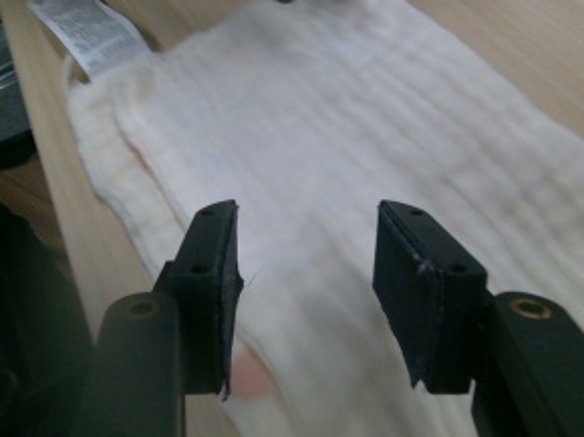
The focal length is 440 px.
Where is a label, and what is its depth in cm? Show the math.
Location: (85, 21)
Edge pixels: (66, 47), (110, 9)
Apparent span = √((110 − 66)² + (47 − 9)²) = 58 px
Real span ≈ 3.0 cm
Depth = focal length × real span / apparent span = 440 × 3.0 / 58 = 22.8 cm
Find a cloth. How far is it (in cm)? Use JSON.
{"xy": [347, 119], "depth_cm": 16.6}
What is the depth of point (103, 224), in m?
0.16
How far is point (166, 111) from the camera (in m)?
0.18
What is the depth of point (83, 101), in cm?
19.2
